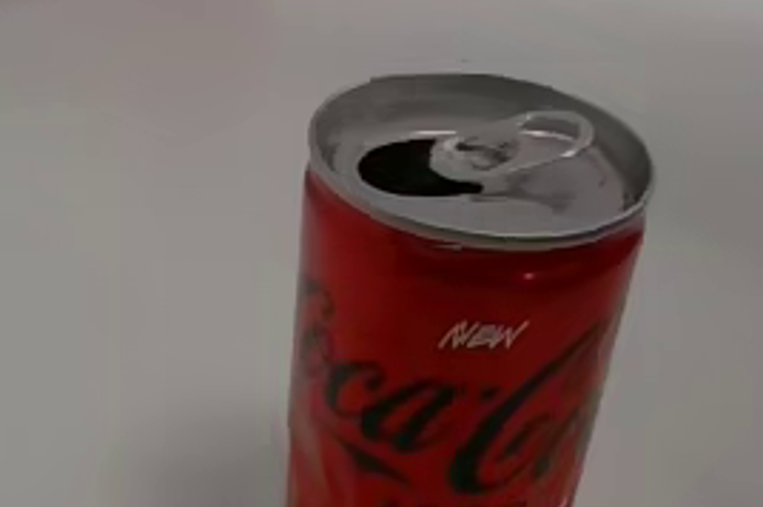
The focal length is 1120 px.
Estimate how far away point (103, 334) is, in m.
0.28
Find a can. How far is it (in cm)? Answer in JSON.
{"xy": [459, 291], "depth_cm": 15.1}
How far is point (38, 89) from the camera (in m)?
0.40
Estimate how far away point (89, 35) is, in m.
0.44
